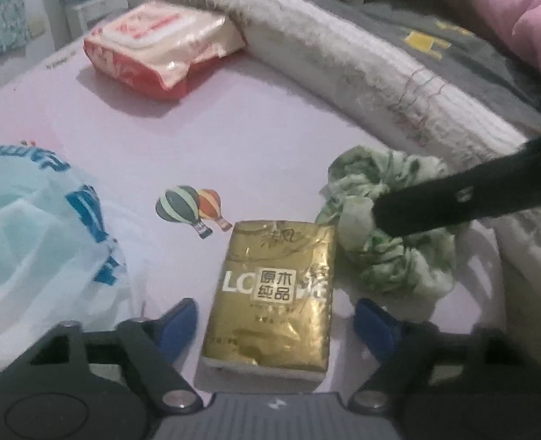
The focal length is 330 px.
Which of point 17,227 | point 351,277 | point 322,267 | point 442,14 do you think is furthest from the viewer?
point 442,14

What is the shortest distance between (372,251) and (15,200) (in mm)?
163

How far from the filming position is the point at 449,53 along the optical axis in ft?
0.97

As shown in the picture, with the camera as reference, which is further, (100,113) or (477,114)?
(100,113)

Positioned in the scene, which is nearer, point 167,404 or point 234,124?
point 167,404

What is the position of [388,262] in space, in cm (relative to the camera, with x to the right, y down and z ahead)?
(5.8, 2.1, 15.4)

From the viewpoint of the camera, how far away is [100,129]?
0.889ft

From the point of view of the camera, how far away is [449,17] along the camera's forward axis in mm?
401

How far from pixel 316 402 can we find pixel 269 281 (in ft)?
0.24

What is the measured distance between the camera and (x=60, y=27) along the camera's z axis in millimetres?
1216

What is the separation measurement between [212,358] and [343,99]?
247 mm

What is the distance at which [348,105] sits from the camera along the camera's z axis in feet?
0.91

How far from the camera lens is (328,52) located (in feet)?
0.88

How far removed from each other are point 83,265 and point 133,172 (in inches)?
5.69

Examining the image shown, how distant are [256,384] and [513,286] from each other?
184mm

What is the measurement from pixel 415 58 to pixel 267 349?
28.1 cm

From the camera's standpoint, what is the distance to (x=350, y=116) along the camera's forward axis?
0.919 ft

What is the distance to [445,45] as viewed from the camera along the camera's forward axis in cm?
30.6

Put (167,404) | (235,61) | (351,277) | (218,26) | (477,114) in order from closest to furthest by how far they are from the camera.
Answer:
(167,404), (351,277), (477,114), (218,26), (235,61)

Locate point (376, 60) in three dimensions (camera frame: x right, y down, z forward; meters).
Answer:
(0.091, -0.139, 0.249)

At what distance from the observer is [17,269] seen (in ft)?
0.31

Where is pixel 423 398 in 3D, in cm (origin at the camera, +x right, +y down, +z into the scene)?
(3.4, 3.9, 5.8)

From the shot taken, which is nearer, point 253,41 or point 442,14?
point 253,41
